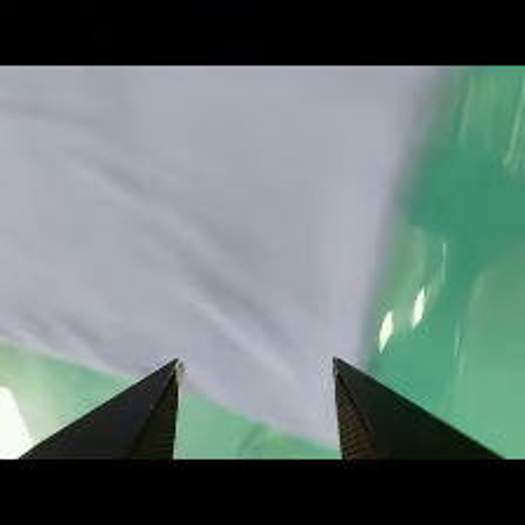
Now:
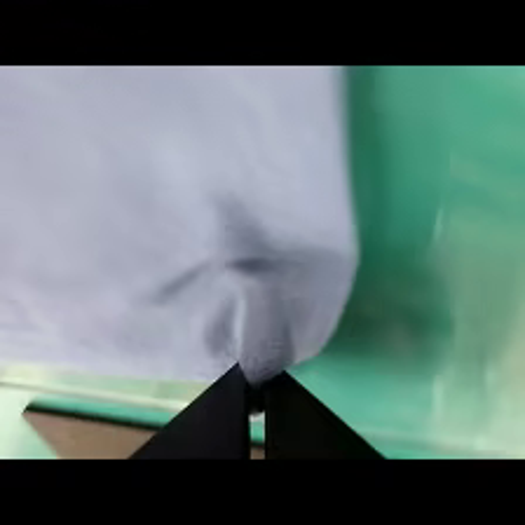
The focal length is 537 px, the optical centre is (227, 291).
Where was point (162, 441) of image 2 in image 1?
on the gripper
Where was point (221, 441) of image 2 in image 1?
on the gripper
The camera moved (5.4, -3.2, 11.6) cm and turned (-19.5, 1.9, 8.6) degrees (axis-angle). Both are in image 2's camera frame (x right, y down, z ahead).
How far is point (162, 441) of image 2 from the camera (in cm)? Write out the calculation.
Same point in image 1: it moves with the camera, so can't triangulate
Depth ≈ 11.1 cm
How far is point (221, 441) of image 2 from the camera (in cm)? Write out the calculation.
Same point in image 1: it moves with the camera, so can't triangulate
Depth ≈ 11.3 cm
